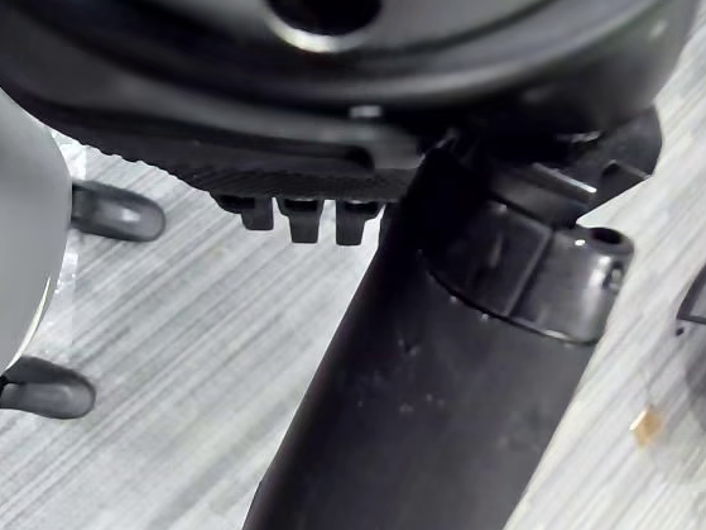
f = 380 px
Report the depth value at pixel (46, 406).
~521mm

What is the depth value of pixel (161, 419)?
~577mm

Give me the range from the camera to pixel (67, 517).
~544mm

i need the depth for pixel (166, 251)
~556mm

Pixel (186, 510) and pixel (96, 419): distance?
~216mm

